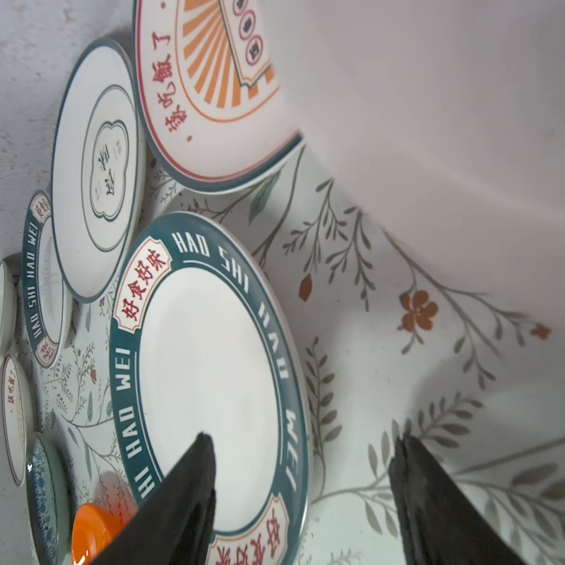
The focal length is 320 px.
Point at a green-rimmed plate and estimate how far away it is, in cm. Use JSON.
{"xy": [45, 293], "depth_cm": 38.3}
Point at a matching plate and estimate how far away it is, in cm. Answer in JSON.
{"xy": [221, 132], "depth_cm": 15.7}
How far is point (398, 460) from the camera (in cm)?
9.3
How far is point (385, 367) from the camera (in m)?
0.111
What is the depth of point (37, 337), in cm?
38.0
